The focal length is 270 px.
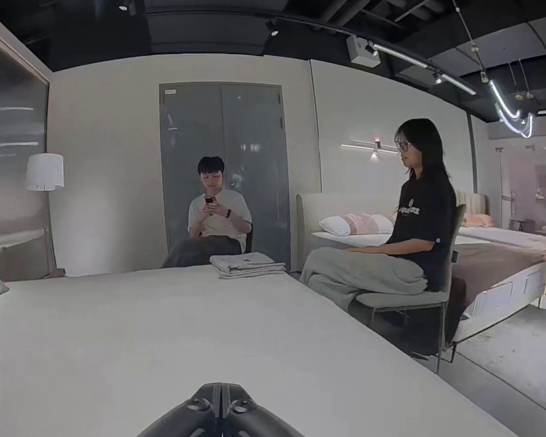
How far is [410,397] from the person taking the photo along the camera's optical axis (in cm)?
35.6

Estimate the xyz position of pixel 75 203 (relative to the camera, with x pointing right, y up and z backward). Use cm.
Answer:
(-216.0, 26.7, -244.7)

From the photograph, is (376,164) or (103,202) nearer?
(103,202)

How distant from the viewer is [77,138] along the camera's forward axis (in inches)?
96.46

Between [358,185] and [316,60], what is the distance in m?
1.787

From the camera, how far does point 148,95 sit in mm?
2703

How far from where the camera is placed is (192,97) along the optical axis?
2.868 meters

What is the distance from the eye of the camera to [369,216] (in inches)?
120.68

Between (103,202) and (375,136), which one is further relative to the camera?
(375,136)

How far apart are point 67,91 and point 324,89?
319.7 centimetres

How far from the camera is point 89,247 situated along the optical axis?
249.6 centimetres

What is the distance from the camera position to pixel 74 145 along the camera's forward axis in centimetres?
243.9

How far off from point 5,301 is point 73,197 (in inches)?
82.43

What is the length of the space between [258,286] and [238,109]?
258.8cm

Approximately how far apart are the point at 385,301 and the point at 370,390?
713 millimetres

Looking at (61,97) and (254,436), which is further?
(61,97)

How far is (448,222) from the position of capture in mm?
1056

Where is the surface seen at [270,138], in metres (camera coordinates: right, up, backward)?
(-0.014, 0.954, -3.163)

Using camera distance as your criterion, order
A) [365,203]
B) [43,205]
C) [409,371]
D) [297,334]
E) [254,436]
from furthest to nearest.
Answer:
1. [365,203]
2. [43,205]
3. [297,334]
4. [409,371]
5. [254,436]

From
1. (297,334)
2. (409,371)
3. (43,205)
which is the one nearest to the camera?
(409,371)

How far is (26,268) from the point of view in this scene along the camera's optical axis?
171.8 cm

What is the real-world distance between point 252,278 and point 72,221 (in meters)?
2.523

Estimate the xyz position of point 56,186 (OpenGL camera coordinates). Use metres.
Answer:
(-1.888, 0.383, -1.876)
